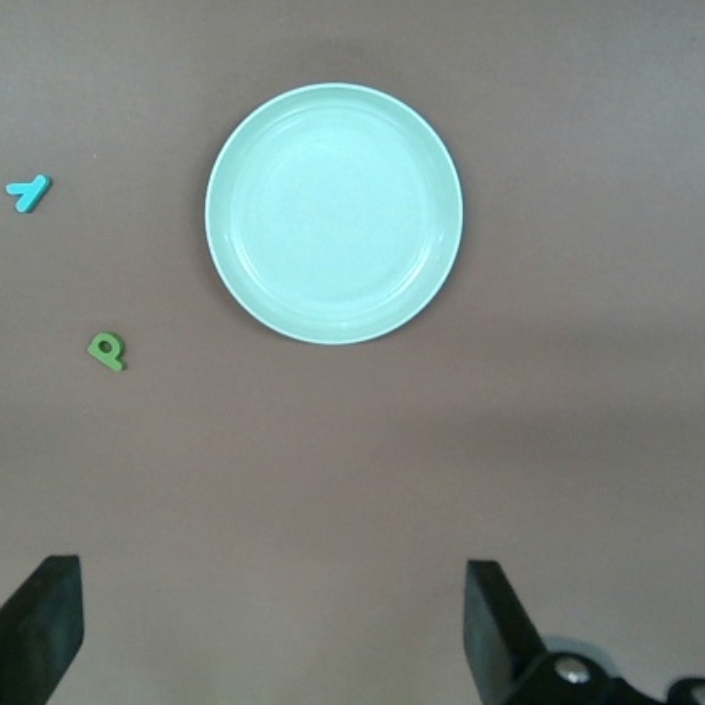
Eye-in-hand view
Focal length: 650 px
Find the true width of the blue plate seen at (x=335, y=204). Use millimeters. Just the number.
198

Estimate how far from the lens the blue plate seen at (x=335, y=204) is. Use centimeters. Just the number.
52.0

